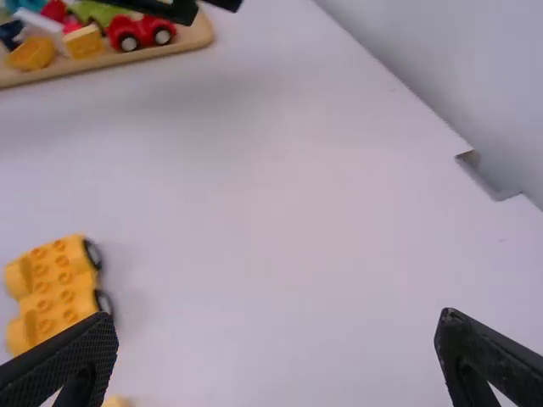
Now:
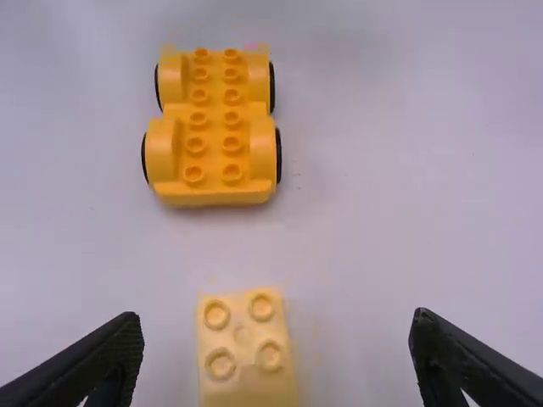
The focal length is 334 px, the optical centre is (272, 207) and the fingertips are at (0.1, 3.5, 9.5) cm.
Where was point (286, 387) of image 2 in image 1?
out of view
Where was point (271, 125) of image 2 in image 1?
[90, 289]
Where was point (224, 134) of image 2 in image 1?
[63, 308]
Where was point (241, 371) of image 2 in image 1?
out of view
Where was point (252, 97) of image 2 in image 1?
[78, 272]
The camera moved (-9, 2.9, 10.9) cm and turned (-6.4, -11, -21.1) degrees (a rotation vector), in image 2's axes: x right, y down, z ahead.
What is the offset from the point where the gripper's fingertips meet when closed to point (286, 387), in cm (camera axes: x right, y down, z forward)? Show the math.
Match in image 1: out of view, so can't triangulate
Estimated depth ≈ 10.8 cm
Right of the camera = (x - centre x) · depth / focal length = (286 - 272) · 10.8 / 334 = 0.5 cm
Down from the camera = (y - centre y) · depth / focal length = (387 - 207) · 10.8 / 334 = 5.8 cm
Offset = (right, down, depth) - fingertips = (0.5, 5.8, 10.8) - (0.1, 3.5, 9.5) = (0.4, 2.3, 1.3) cm
Would the fingertips close on that exact spot? no
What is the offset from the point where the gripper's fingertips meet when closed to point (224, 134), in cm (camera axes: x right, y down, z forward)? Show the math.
Match in image 1: (63, 308)
Lens distortion: small
Corrected for the turn = (63, 308) rotated by (6.4, 11, 21.1) degrees = (132, 200)
Shift in x = 132 - 224 = -92 px
Pixels from centre = 132 - 272 = -140 px
Depth = (focal length · move right - pixels from centre · move ahead) / shift = (334 · (-9) - (-140) · 10.9) / (-92) = (-3006 - (-1526)) / (-92) = -1480 / (-92) = 16.1 cm
Right of the camera = (x - centre x) · depth / focal length = (224 - 272) · 16.1 / 334 = -2.3 cm
Down from the camera = (y - centre y) · depth / focal length = (134 - 207) · 16.1 / 334 = -3.5 cm
Offset = (right, down, depth) - fingertips = (-2.3, -3.5, 16.1) - (0.1, 3.5, 9.5) = (-2.4, -7.0, 6.6) cm
Would the fingertips close on that exact spot? no
